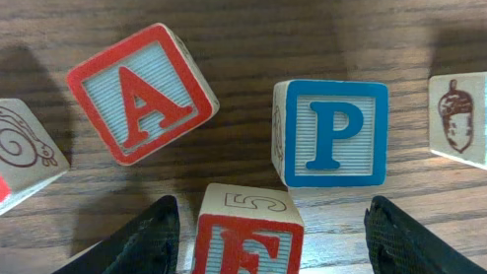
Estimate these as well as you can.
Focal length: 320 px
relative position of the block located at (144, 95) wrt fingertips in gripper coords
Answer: 3.2 cm left, 3.7 cm up and 0.5 cm forward
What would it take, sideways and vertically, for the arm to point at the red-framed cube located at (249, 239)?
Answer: 0.5 cm left and 0.0 cm down
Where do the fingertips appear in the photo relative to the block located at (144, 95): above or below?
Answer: below
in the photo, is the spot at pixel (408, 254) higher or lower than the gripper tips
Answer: lower
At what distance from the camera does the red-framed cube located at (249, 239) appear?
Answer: 8.8 cm
